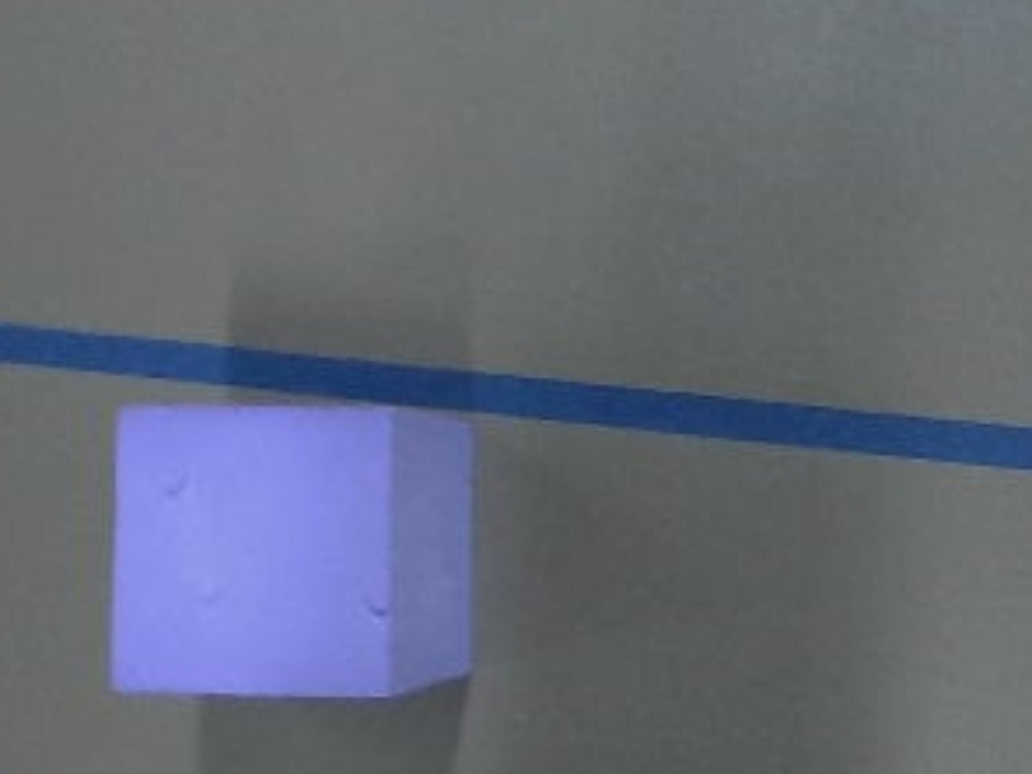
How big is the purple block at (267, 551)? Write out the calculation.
Physical span ≈ 8.0 cm
Endpoints: (117, 551), (467, 551)
Span in the image = 467 - 117 = 350 px
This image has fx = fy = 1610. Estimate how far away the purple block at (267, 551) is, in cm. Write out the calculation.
Distance from the camera = focal length · physical span / span in the image = 1610 · 8.0 / 350 = 36.8 cm
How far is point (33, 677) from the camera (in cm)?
42.3
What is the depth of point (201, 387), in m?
0.422
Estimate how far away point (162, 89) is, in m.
0.429
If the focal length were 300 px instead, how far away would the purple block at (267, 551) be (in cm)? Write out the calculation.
Distance from the camera = focal length · physical span / span in the image = 300 · 8.0 / 350 = 6.9 cm
